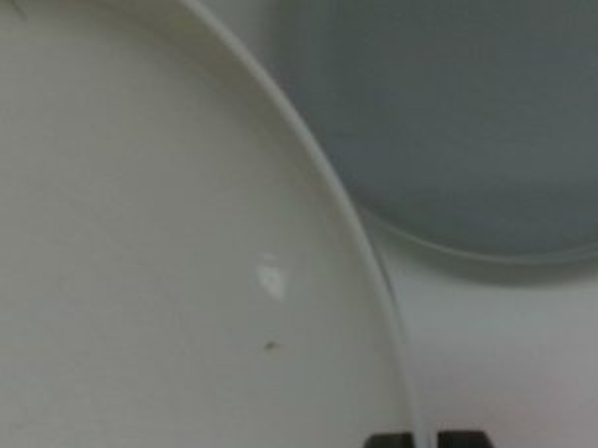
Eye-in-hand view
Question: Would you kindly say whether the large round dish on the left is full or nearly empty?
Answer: Nearly empty, with a tiny speck

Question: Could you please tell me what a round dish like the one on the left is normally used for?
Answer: Holding or serving food

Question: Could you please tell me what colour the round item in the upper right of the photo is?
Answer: It is a dull bluish grey.

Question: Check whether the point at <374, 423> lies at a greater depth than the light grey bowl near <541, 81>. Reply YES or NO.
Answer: NO

